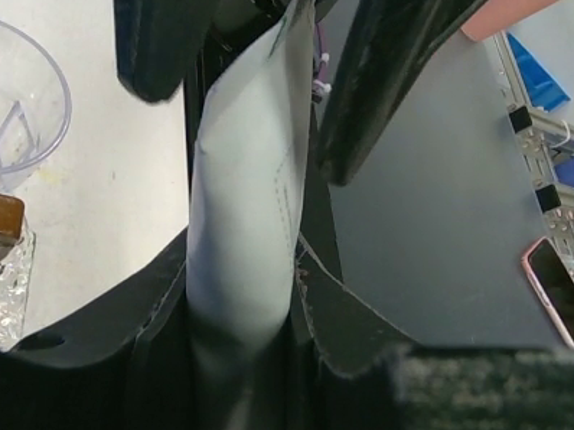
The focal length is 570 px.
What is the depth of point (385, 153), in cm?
57.4
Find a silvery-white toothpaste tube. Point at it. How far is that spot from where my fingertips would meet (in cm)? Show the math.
Where the fingertips would meet: pixel (244, 236), depth ≈ 14.9 cm
Silvery-white toothpaste tube: pixel (245, 181), depth ≈ 7.9 cm
Ahead = object depth - fingertip depth = 7.9 - 14.9 = -7.0 cm
Right of the fingertips ≈ 0.2 cm
Down from the fingertips ≈ -1.6 cm
Straight-line distance = sqrt(ahead^2 + right^2 + down^2) = sqrt((-7.0)^2 + 0.2^2 + (-1.6)^2) = 7.2 cm
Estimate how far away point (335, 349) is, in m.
0.07
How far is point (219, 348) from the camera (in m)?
0.09
